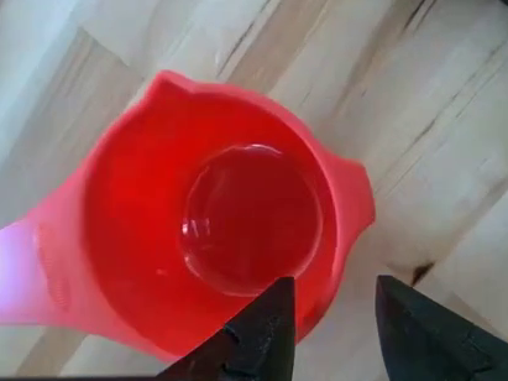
If you cropped inward from the right edge of this photo, which would be cut off first, the red cup or the handle? Return JSON. Answer: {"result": "the red cup"}
Suppose a robot must pull the handle, not push it, so it ends up further off-centre in the image. Which side of the handle should the gripper hold, left or right? Return JSON. Answer: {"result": "left"}
